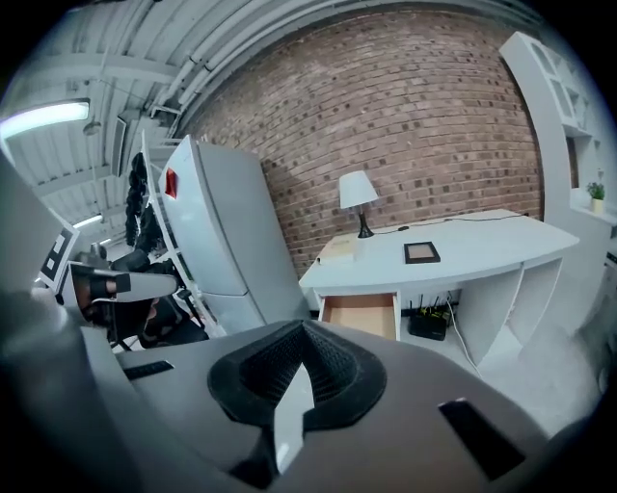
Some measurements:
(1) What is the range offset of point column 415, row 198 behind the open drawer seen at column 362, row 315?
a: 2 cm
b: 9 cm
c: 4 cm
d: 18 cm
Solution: d
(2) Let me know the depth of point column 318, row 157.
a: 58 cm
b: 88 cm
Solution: b
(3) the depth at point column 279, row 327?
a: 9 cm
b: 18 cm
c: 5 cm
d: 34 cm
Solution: a
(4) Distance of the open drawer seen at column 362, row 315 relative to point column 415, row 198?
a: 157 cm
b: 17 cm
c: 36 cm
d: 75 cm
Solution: d
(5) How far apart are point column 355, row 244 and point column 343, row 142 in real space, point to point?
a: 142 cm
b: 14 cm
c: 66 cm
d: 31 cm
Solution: c
